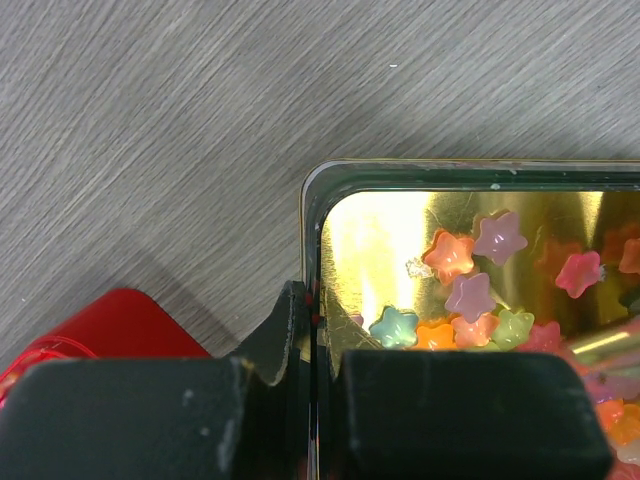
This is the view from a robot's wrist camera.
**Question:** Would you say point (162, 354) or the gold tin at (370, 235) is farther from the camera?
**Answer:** Point (162, 354)

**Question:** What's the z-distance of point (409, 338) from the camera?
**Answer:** 0.168 m

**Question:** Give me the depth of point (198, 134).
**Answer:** 0.192 m

